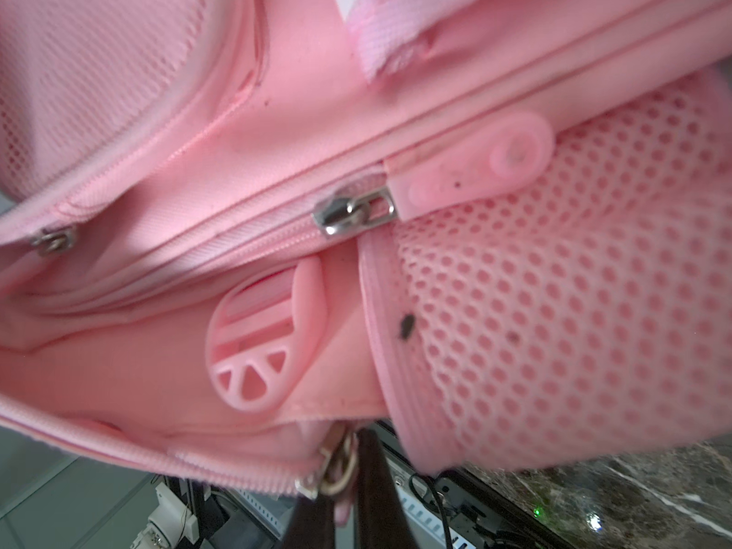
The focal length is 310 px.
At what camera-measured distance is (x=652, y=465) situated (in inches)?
9.41

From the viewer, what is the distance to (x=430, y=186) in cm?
6.6

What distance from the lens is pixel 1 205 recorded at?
8.0 cm

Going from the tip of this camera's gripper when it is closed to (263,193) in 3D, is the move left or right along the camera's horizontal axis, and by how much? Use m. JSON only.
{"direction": "left", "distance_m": 0.020}

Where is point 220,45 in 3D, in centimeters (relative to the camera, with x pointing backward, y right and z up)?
(-6.5, -3.2, 4.7)

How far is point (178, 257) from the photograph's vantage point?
8.6 centimetres

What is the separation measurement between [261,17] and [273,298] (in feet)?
0.208

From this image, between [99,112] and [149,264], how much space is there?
39 mm

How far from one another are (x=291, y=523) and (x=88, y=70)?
109mm

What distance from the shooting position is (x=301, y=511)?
6.4cm

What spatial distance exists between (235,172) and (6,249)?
8.2 cm

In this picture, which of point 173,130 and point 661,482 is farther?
point 661,482

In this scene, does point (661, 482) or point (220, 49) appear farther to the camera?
point (661, 482)

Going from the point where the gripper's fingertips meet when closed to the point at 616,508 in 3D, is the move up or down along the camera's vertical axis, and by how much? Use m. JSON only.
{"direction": "down", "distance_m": 0.128}

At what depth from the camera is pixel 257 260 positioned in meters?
0.087

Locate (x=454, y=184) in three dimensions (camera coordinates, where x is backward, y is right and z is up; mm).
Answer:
(-65, 18, 17)

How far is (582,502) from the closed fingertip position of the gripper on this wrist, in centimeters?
29.5

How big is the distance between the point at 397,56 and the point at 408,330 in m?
0.054

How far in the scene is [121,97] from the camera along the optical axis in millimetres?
71

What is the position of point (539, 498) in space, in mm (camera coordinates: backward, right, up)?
(-303, 162, -197)

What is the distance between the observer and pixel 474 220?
70 millimetres

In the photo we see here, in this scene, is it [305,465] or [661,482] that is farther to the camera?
[661,482]

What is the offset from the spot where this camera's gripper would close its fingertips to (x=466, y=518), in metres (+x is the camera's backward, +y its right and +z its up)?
(-0.245, 0.113, -0.194)

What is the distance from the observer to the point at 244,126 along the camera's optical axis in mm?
73

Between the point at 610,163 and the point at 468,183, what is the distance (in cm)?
2.6
